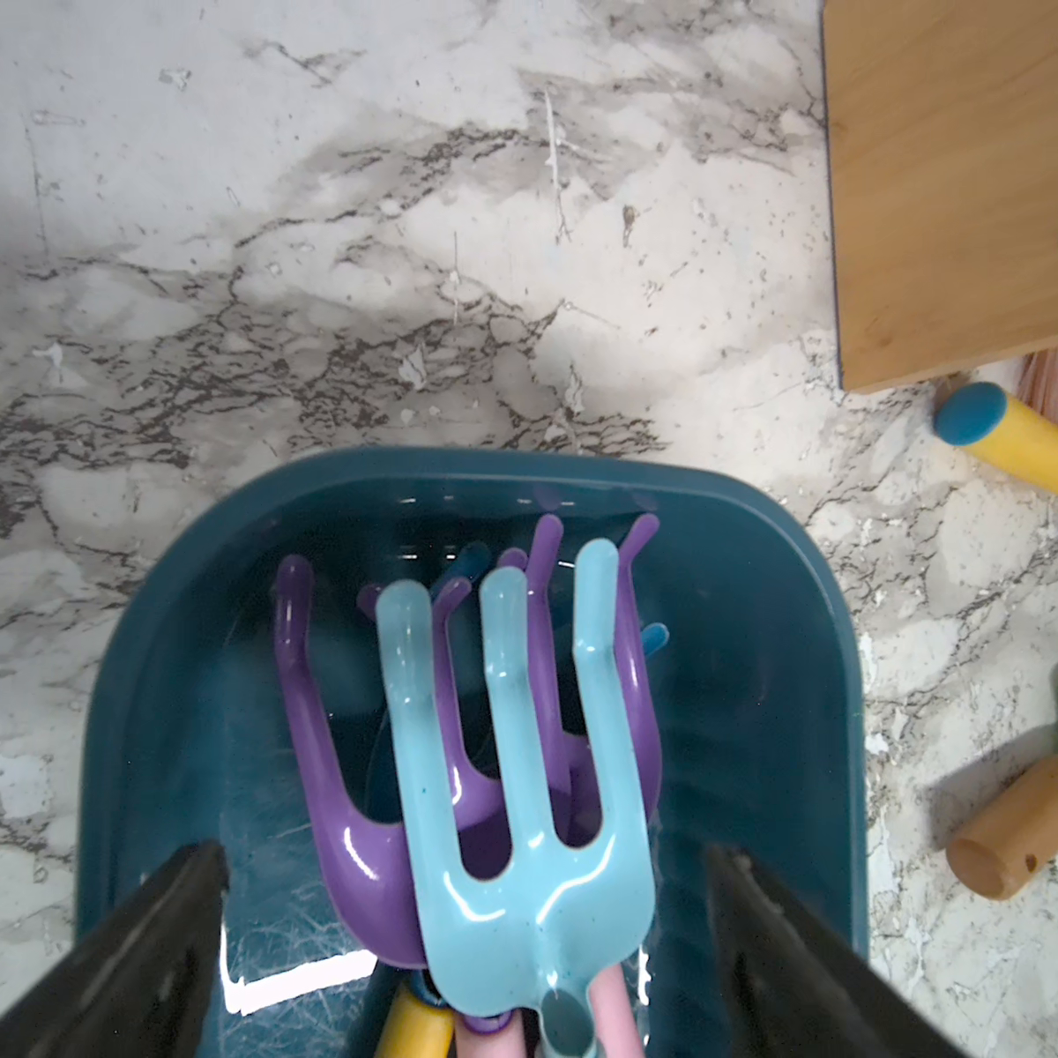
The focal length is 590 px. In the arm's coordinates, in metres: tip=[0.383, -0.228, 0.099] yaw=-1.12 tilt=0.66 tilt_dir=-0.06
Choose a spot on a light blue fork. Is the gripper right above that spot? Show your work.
Light blue fork: at (519, 825)
Spot straight below the gripper: (422, 829)
Error right in the picture ≈ 0.020 m
Error up in the picture ≈ -0.001 m
Picture right, in the arm's axes = (cos(yaw), sin(yaw)) = (cos(-1.12), sin(-1.12)) = (0.436, -0.900)
Picture up, in the arm's axes = (-sin(yaw), cos(yaw)) = (0.900, 0.436)
Move = error right × picture right + error up × picture up = 0.020 × (0.436, -0.900) + (-0.001) × (0.900, 0.436) = (0.008, -0.018) m
Goal = tip + move = (0.383, -0.228) + (0.008, -0.018) = (0.391, -0.246) m
Distance to move = √(0.008² + (-0.018)²) = 0.01970 m
Lined up (within 0.02 m)? 0.01970 < 0.02, so yes
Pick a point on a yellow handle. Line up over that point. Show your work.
Yellow handle: at (1035, 454)
Spot straight below the gripper: (422, 829)
Error right in the picture ≈ 0.270 m
Error up in the picture ≈ 0.096 m
Picture right, in the arm's axes = (cos(yaw), sin(yaw)) = (cos(-1.12), sin(-1.12)) = (0.436, -0.900)
Picture up, in the arm's axes = (-sin(yaw), cos(yaw)) = (0.900, 0.436)
Move = error right × picture right + error up × picture up = 0.270 × (0.436, -0.900) + 0.096 × (0.900, 0.436) = (0.204, -0.201) m
Goal = tip + move = (0.383, -0.228) + (0.204, -0.201) = (0.587, -0.429) m
Distance to move = √(0.204² + (-0.201)²) = 0.286 m
Already lined up (within 0.02 m)? 0.286 ≥ 0.02, so no
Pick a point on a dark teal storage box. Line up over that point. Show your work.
Dark teal storage box: at (784, 697)
Spot straight below the gripper: (422, 829)
Error right in the picture ≈ 0.104 m
Error up in the picture ≈ 0.017 m
Picture right, in the arm's axes = (cos(yaw), sin(yaw)) = (cos(-1.12), sin(-1.12)) = (0.436, -0.900)
Picture up, in the arm's axes = (-sin(yaw), cos(yaw)) = (0.900, 0.436)
Move = error right × picture right + error up × picture up = 0.104 × (0.436, -0.900) + 0.017 × (0.900, 0.436) = (0.061, -0.086) m
Goal = tip + move = (0.383, -0.228) + (0.061, -0.086) = (0.444, -0.314) m
Distance to move = √(0.061² + (-0.086)²) = 0.105 m
Already lined up (within 0.02 m)? 0.105 ≥ 0.02, so no
